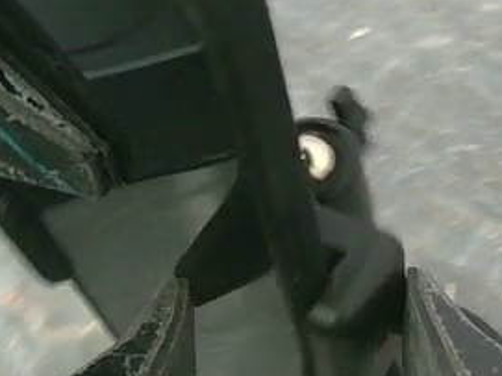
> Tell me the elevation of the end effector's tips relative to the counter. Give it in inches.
6.8 inches.
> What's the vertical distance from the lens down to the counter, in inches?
11.7 inches.
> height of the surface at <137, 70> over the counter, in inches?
9.3 inches.
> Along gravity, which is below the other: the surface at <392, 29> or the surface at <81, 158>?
The surface at <392, 29>.
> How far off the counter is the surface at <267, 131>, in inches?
9.0 inches.
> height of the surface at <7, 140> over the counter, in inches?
8.9 inches.
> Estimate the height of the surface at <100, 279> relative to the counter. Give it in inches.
6.5 inches.
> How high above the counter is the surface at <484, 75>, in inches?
0.0 inches.
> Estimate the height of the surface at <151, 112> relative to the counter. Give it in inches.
9.0 inches.
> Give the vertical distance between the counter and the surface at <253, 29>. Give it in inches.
9.6 inches.
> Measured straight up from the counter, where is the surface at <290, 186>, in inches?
8.4 inches.
